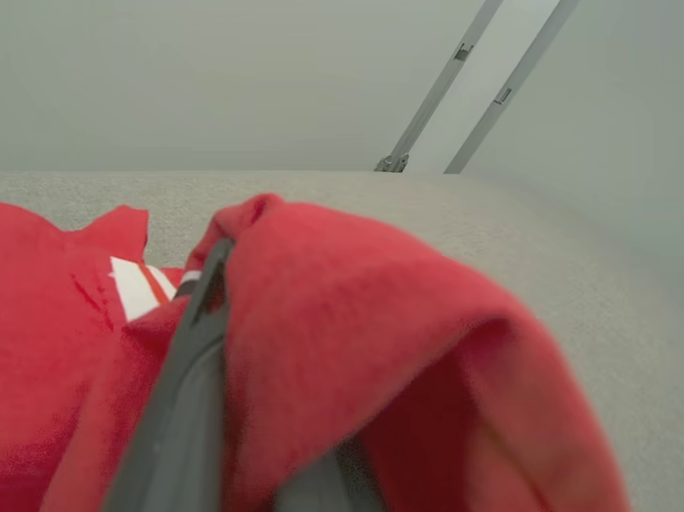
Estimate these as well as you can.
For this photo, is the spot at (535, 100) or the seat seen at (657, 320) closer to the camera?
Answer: The seat seen at (657, 320)
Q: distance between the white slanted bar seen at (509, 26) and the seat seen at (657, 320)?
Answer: 70.7 cm
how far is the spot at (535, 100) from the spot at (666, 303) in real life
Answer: 54.5 cm
